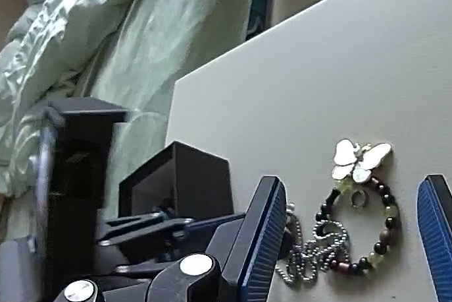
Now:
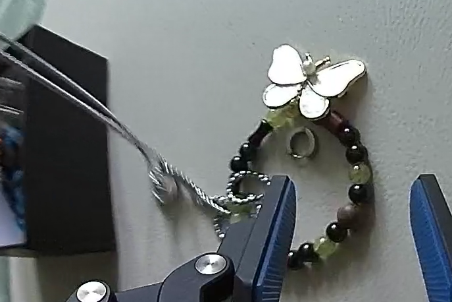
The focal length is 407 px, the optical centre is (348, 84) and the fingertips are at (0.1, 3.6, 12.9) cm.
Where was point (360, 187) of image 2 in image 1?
[392, 219]
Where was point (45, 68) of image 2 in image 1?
[186, 173]
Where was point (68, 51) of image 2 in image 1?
[201, 157]
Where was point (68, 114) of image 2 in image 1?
[205, 200]
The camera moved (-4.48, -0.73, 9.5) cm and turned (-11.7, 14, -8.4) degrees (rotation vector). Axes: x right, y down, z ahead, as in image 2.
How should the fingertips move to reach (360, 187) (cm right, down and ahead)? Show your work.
Same point in image 1: (392, 219)
Lens distortion: small
Without the rotation = (392, 219) rotated by (11.7, -14, 8.4) degrees = (279, 130)
Parallax in x = 279 - 360 = -81 px
Pixels from centre = 279 - 348 = -69 px
Depth = (focal length * move right - pixels from centre * move ahead) / parallax = (407 * (-4.48) - (-69) * 9.5) / (-81) = (-1823.36 - (-655.5)) / (-81) = -1167.86 / (-81) = 14.4 cm
Right of the camera = (x - centre x) * depth / focal length = (360 - 348) * 14.4 / 407 = 0.4 cm
Down from the camera = (y - centre y) * depth / focal length = (187 - 84) * 14.4 / 407 = 3.6 cm
Offset = (right, down, depth) - fingertips = (0.4, 3.6, 14.4) - (0.1, 3.6, 12.9) = (0.3, 0.0, 1.5) cm
Would the fingertips close on that exact spot? maybe
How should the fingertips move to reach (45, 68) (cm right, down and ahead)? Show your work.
Same point in image 1: (186, 173)
Lens distortion: too large to triangulate
Depth: about 16.7 cm
Right of the camera: about -15.7 cm
Down from the camera: about -0.8 cm
Offset = (right, down, depth) - fingertips = (-15.7, -0.8, 16.7) - (0.1, 3.6, 12.9) = (-15.8, -4.4, 3.8) cm
Would the fingertips close on that exact spot? no
